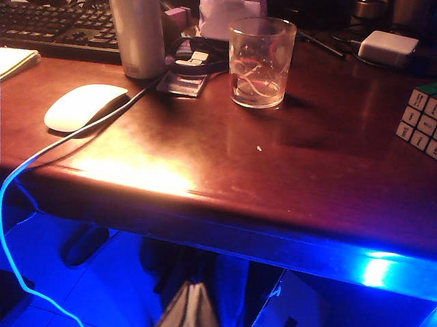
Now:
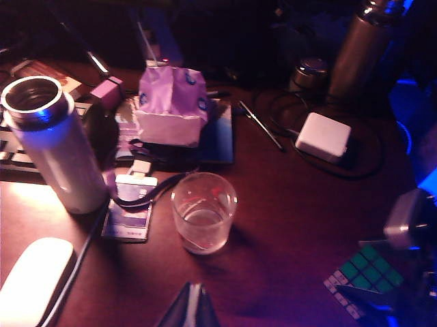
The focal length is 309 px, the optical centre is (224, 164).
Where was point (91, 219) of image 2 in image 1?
[148, 82]
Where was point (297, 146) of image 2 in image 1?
[360, 54]
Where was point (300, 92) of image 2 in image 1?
[361, 25]
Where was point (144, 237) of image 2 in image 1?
[196, 94]
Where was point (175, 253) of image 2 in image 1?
[226, 105]
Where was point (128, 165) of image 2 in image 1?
[187, 58]
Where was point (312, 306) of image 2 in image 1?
[381, 149]
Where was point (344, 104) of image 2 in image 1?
[409, 34]
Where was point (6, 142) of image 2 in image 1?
[84, 33]
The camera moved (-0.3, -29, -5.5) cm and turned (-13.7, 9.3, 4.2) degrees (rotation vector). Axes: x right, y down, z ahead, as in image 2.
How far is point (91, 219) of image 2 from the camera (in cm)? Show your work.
In image 1: (148, 82)
Lens distortion: small
With the camera's turn undone = (148, 82) rotated by (13.7, -9.3, -4.2) degrees = (71, -3)
Shift in y = -3 - 219 = -222 px
Pixels from centre = -3 - 164 = -167 px
Depth = (focal length * move down - pixels from centre * move ahead) / shift = (309 * (-29) - (-167) * (-5.5)) / (-222) = (-8961 - 918.5) / (-222) = -9879.5 / (-222) = 44.5 cm
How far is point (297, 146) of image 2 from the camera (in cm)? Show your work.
In image 1: (360, 54)
Lens distortion: small
With the camera's turn undone = (360, 54) rotated by (13.7, -9.3, -4.2) degrees = (305, -38)
Shift in y = -38 - 146 = -184 px
Pixels from centre = -38 - 164 = -202 px
Depth = (focal length * move down - pixels from centre * move ahead) / shift = (309 * (-29) - (-202) * (-5.5)) / (-184) = (-8961 - 1111) / (-184) = -10072 / (-184) = 54.7 cm
